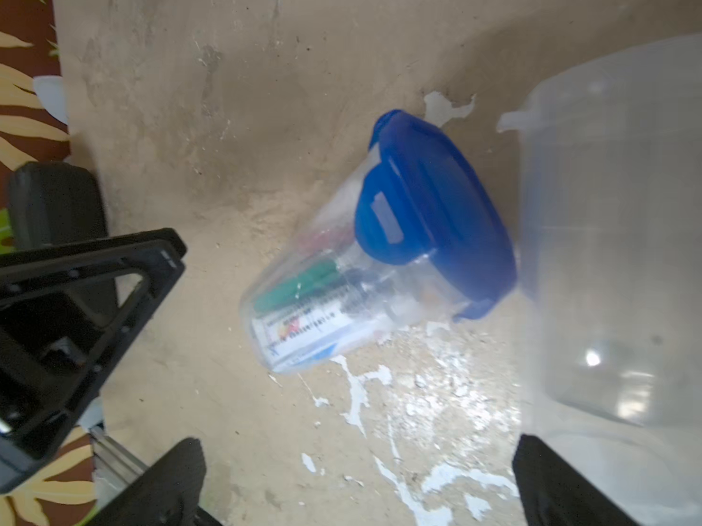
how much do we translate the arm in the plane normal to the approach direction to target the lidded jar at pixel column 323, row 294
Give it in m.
Left by 0.017 m, up by 0.011 m
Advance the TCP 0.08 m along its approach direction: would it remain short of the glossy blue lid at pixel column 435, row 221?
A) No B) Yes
A
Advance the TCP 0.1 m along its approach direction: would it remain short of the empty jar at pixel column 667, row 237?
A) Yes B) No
B
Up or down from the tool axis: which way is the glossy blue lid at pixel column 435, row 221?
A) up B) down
A
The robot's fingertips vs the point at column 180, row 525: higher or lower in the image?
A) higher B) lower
A
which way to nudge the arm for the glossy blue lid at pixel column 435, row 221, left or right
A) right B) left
A
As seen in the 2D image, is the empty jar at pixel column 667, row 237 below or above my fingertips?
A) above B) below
A
